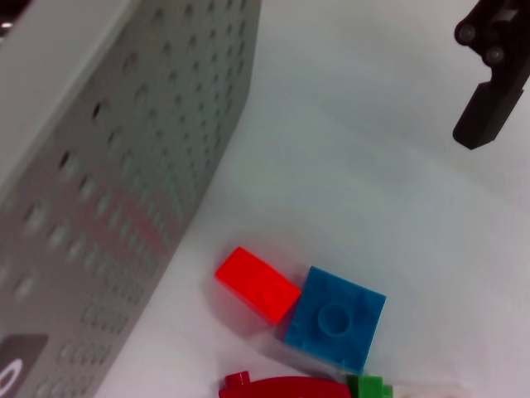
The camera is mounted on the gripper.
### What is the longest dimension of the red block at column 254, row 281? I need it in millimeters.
Approx. 32mm.

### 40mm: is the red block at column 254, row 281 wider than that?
No.

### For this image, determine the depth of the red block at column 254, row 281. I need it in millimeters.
Approx. 194mm.

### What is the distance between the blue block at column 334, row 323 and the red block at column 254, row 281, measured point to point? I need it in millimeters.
Approx. 35mm.

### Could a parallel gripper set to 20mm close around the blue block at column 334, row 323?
No.

